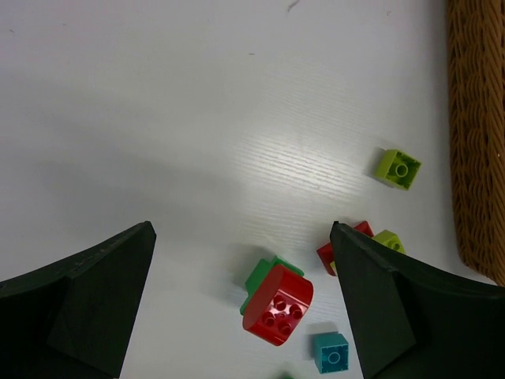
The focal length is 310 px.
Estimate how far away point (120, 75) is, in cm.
27.6
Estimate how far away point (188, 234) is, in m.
0.304
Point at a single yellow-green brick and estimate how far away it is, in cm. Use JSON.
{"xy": [397, 168], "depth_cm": 30.6}
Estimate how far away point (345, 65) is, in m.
0.306
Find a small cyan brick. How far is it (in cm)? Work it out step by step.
Pixel: (331, 351)
Edge pixels: (313, 354), (348, 351)
Span in the image = √((348 - 313)² + (354 - 351)²) = 35 px
Physical span ≈ 3.7 cm
Distance from the camera = focal length · physical span / span in the image = 310 · 3.7 / 35 = 32.8 cm
